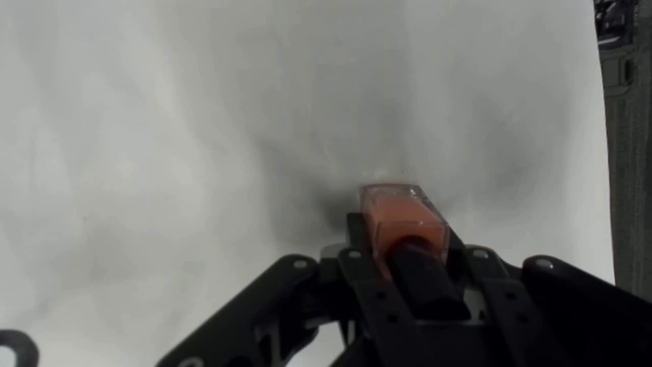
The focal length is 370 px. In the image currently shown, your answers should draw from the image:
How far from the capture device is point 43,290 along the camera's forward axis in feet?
0.57

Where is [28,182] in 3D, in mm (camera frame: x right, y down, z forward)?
(-128, -1, 159)

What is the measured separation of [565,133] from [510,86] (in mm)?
38

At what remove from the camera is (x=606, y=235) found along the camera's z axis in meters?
0.20

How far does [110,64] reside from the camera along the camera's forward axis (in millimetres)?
151

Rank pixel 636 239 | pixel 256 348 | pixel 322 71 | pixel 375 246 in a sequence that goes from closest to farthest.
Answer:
pixel 256 348
pixel 375 246
pixel 322 71
pixel 636 239

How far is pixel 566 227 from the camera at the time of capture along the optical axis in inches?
7.55

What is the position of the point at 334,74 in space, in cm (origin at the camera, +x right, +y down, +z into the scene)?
(0.3, -4.8, 16.0)

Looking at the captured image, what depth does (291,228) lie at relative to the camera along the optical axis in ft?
0.58

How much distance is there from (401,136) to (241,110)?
2.84 inches

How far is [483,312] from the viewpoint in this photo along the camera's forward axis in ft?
0.33

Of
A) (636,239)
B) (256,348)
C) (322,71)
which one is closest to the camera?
(256,348)

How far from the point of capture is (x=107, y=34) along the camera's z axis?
0.15 metres

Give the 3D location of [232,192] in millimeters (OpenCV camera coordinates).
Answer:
(-43, 3, 169)

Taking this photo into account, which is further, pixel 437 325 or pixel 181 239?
pixel 181 239

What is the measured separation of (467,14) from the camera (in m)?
0.16

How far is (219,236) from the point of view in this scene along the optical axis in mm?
174

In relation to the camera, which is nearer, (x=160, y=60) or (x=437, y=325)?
(x=437, y=325)

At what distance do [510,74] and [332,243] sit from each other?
0.11 meters

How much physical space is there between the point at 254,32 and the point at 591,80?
0.15m

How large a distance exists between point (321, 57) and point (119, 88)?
84 mm

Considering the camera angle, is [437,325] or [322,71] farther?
[322,71]

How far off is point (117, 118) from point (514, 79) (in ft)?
0.57
